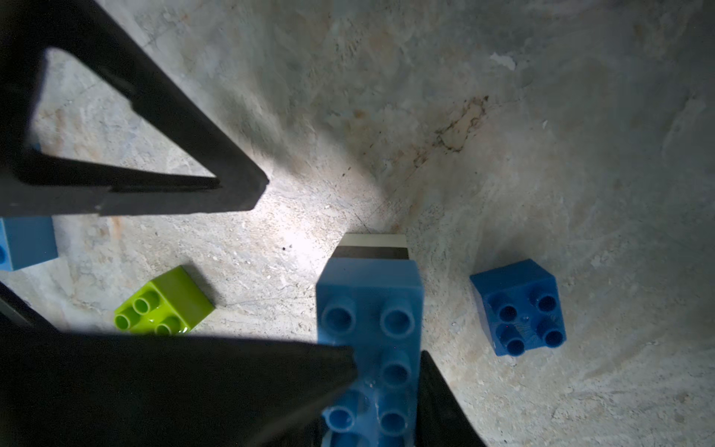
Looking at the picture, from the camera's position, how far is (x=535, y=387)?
0.15 m

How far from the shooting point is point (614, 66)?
0.10 meters

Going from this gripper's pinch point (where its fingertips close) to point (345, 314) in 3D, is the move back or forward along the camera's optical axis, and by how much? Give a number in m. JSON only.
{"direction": "back", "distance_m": 0.021}

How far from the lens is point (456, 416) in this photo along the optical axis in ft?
0.22

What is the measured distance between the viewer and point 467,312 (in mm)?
136

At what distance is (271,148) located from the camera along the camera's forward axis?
12.1 cm

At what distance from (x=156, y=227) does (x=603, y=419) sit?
276 mm

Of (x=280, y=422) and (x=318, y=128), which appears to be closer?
(x=280, y=422)

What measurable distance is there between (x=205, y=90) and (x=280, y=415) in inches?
5.12

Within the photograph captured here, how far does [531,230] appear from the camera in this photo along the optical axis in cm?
12.3

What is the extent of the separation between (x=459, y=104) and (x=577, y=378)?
0.16 meters

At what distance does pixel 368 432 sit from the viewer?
0.08 metres

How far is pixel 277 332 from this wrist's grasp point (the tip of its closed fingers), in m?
0.07

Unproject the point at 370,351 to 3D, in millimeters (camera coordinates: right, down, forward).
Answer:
(2, 36, 74)

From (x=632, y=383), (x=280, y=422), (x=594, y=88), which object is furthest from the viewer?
(x=632, y=383)

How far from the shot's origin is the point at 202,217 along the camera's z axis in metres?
0.13

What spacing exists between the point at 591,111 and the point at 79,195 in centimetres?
18.3

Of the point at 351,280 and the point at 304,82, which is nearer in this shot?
the point at 351,280

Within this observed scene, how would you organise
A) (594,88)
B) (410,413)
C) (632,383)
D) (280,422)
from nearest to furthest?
(280,422) < (410,413) < (594,88) < (632,383)

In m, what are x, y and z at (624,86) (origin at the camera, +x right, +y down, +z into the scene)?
(0.109, -0.052, 0.105)

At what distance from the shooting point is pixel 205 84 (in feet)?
0.38

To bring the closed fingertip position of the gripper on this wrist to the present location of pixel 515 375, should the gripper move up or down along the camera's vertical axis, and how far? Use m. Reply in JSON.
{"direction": "down", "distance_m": 0.032}

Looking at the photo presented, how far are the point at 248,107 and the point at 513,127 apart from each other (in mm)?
120

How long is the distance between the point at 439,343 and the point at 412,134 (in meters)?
0.11

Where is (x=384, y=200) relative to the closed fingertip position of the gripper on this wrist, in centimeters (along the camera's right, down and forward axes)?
(0.9, -6.0, 2.9)

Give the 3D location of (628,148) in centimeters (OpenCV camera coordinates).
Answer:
(11.6, -3.0, 11.1)
